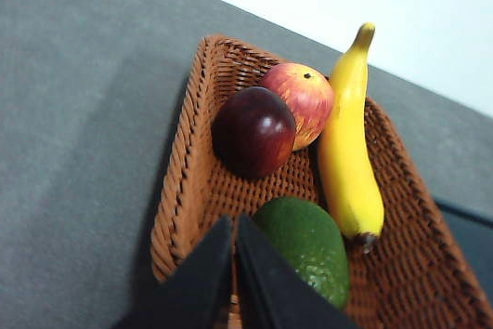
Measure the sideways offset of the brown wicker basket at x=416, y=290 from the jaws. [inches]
right by 5 inches
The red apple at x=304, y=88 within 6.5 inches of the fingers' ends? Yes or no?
no
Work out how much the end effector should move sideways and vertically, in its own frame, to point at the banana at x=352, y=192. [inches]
right by 3 inches; down by 3 inches
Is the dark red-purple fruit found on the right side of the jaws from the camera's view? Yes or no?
yes
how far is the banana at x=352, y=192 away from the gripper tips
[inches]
8 inches
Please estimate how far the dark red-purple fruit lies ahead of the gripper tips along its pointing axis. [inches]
7 inches
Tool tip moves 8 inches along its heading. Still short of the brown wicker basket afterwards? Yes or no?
no
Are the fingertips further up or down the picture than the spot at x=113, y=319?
up
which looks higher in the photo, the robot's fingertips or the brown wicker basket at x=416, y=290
the robot's fingertips
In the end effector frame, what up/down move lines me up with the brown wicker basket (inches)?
down by 5 inches
